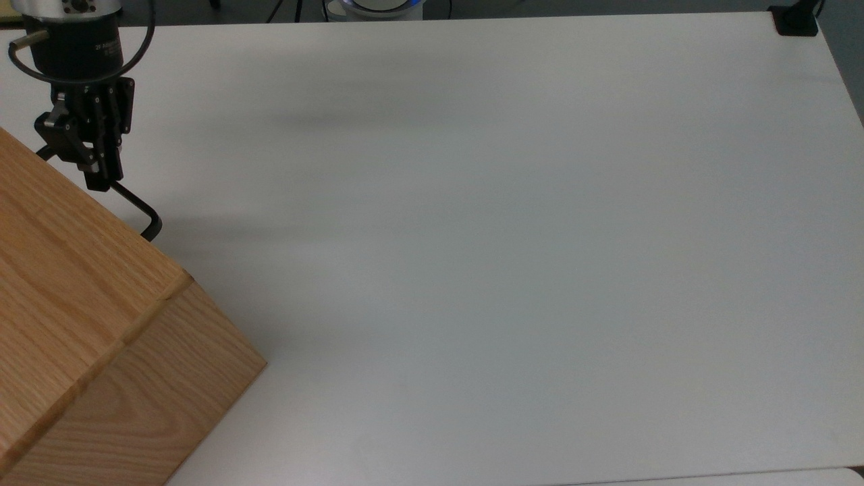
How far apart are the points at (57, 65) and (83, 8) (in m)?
0.064
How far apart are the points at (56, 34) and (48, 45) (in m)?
0.014
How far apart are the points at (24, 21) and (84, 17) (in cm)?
6.1
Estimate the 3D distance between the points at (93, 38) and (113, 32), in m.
0.022
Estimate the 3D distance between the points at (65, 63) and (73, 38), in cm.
2.4
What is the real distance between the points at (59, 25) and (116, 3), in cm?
5.6
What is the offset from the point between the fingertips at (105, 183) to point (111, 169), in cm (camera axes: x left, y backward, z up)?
-0.5, -0.2, 1.5
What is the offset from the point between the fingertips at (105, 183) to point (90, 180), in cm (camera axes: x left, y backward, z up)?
0.0, 2.8, 0.0
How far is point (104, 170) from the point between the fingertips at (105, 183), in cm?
3.1
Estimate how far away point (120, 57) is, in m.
0.568
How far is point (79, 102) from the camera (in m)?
0.559
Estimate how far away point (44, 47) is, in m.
0.524
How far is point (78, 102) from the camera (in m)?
0.557
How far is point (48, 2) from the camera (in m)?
0.496
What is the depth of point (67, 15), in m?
0.505
